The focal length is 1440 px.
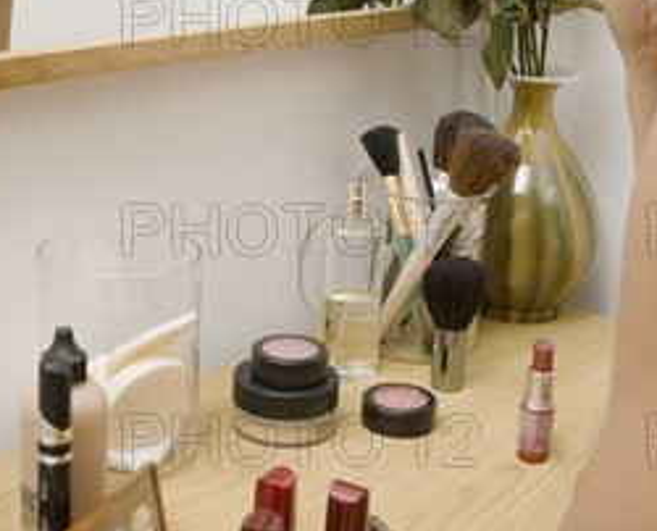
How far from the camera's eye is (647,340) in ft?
1.93

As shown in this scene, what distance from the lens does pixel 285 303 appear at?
120 centimetres

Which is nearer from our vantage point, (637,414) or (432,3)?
(637,414)

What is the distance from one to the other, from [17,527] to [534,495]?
1.09 ft

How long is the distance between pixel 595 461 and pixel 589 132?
77cm

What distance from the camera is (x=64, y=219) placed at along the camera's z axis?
39.7 inches

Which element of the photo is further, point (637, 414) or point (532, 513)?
point (532, 513)

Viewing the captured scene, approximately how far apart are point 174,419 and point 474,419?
9.1 inches

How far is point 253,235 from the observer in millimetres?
1158

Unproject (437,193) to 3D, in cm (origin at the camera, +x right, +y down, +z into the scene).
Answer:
(9, -6, 113)

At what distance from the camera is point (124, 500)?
0.82 m

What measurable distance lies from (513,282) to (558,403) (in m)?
0.17

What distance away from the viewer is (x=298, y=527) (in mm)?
891

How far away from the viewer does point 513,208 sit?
1222 mm

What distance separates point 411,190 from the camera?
114cm

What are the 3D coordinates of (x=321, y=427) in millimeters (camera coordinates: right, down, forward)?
(-4, 114, 1018)

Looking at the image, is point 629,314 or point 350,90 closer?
point 629,314

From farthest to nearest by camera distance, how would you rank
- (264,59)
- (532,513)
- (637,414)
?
1. (264,59)
2. (532,513)
3. (637,414)

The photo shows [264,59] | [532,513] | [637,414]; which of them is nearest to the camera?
[637,414]

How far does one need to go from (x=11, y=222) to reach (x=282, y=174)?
0.88ft

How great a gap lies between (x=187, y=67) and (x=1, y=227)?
19cm

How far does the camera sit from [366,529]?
83 cm

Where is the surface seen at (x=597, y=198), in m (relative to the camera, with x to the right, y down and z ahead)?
(0.26, -0.06, 1.35)
